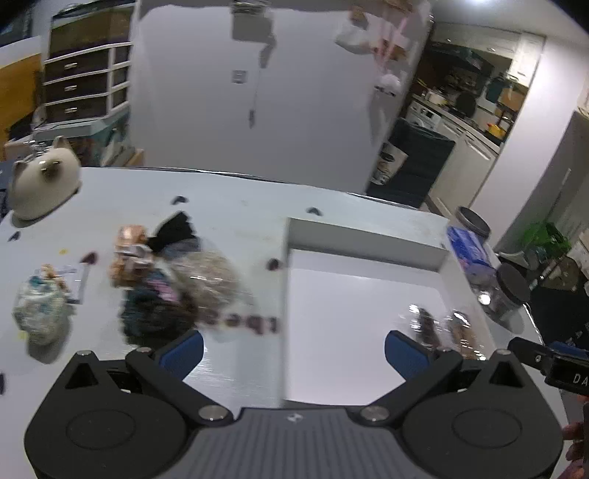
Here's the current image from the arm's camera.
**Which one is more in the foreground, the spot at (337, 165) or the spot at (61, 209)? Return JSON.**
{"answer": "spot at (61, 209)"}

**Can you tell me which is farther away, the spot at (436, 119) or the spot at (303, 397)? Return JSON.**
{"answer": "spot at (436, 119)"}

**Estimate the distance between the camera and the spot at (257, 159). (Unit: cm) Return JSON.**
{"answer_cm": 117.2}

